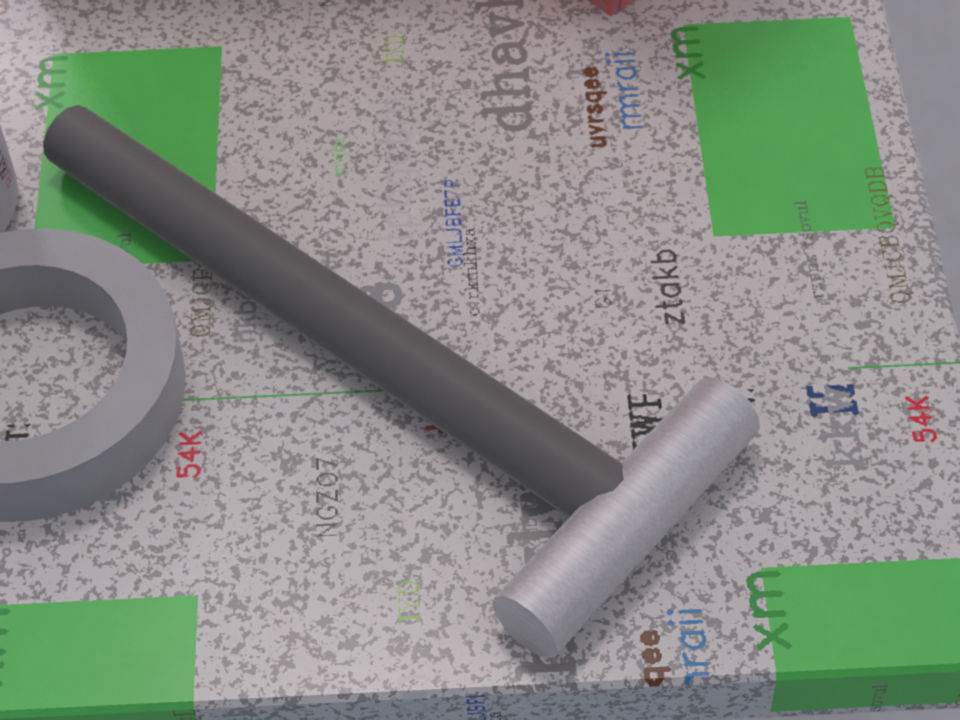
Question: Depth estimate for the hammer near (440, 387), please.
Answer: approximately 69.9 centimeters

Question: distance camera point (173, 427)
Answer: approximately 72.1 centimeters

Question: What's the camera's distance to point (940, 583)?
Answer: approximately 67.7 centimeters

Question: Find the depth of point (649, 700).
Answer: approximately 66.7 centimeters

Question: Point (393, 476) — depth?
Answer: approximately 70.7 centimeters

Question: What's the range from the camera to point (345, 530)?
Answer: approximately 69.4 centimeters

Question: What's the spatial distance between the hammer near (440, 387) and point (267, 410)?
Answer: approximately 6.7 centimeters

